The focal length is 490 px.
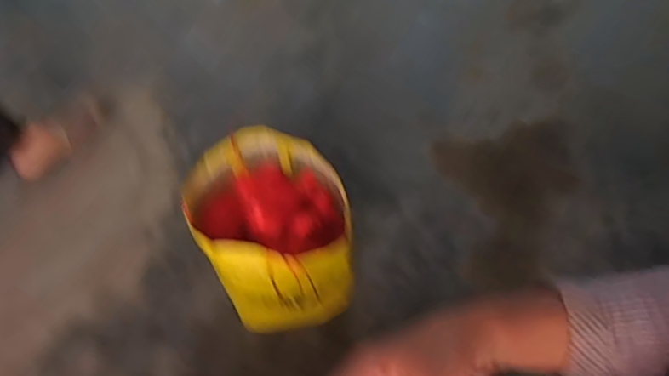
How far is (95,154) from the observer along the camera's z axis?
1087 millimetres

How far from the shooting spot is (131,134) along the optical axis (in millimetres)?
1123

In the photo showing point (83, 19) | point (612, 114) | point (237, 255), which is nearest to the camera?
point (237, 255)

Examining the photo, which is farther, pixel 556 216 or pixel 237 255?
pixel 556 216

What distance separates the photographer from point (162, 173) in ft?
3.584

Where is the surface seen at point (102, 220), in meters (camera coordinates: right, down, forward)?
(-0.477, 0.067, 1.014)

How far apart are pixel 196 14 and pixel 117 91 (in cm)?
55.8

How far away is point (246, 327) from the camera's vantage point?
877mm

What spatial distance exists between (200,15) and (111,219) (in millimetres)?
839

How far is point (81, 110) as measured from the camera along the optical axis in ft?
3.668

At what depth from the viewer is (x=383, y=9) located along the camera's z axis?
1.274 meters

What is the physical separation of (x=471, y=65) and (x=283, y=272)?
0.804 meters

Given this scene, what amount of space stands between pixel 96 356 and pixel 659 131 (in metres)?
1.179

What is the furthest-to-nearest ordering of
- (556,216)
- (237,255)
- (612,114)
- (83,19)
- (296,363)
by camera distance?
(83,19) > (612,114) > (556,216) > (296,363) > (237,255)

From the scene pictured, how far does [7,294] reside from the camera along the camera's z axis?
0.932 meters

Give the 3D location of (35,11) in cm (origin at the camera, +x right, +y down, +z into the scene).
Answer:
(-97.7, -57.7, 161.0)

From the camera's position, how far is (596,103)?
41.43 inches

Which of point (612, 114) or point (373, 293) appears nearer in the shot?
point (373, 293)

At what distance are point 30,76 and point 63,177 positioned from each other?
1.135ft

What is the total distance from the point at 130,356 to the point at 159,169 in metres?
0.411

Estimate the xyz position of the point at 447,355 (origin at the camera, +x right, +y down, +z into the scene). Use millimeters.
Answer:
(77, 114, 337)

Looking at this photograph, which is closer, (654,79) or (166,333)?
(166,333)

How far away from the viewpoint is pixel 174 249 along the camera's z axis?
97.3 centimetres
